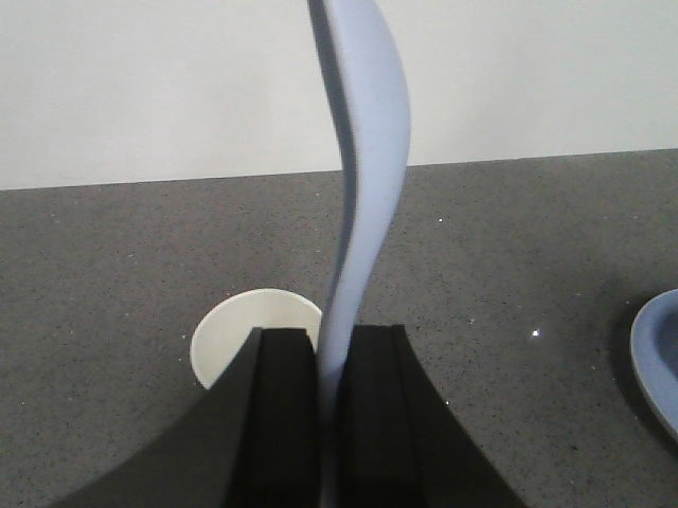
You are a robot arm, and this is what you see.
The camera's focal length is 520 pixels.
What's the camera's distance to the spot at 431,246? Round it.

Around 59 cm

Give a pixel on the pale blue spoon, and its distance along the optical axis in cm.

366,159, 9 cm

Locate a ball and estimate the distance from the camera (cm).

Not in view

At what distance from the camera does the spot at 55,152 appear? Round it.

Around 62 cm

